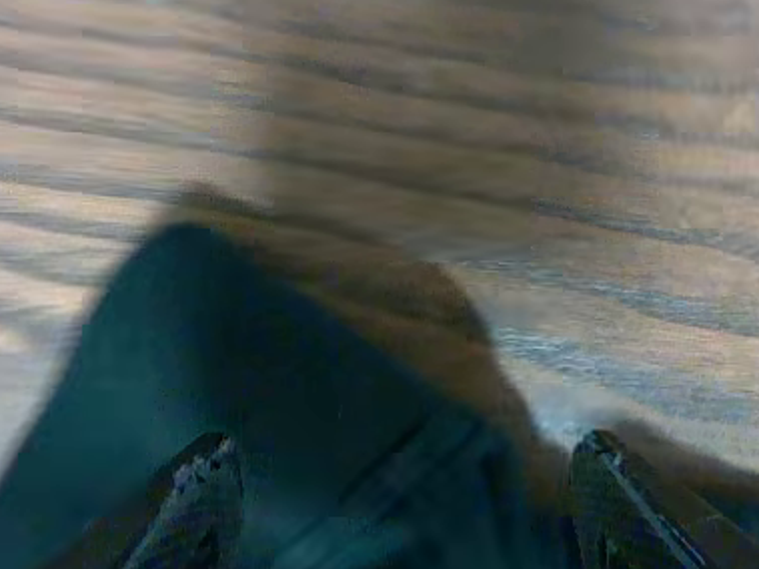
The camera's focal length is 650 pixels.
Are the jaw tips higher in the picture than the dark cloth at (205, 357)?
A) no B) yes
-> A
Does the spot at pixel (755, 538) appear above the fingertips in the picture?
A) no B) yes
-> A
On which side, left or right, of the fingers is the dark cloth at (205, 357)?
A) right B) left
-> B
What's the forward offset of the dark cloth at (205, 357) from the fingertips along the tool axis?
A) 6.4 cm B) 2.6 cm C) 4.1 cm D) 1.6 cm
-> C
